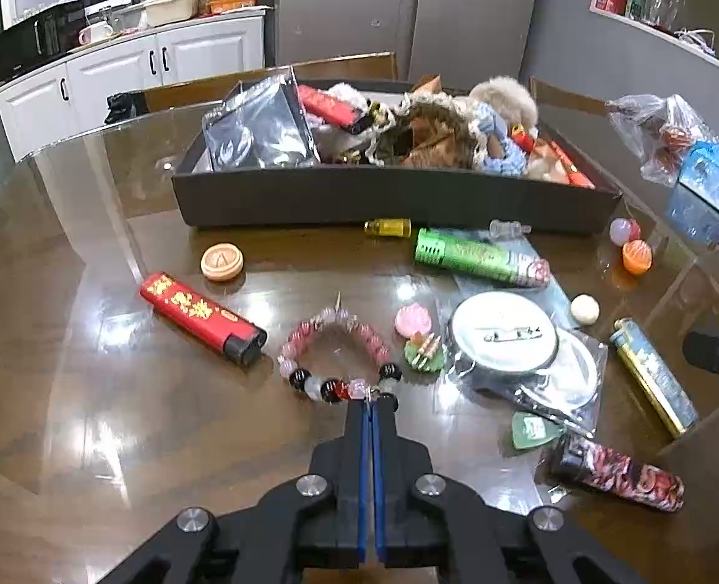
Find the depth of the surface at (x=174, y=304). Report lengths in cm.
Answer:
Estimated at 17.5 centimeters.
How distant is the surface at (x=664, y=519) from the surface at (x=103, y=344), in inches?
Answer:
Estimated: 11.9 inches.
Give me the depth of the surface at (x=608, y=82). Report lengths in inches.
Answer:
Looks like 35.0 inches.
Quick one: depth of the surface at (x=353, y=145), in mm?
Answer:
It's 238 millimeters away.
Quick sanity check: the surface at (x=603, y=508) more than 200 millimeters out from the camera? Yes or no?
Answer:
no
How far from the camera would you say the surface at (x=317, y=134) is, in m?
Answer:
That's 0.229 meters.
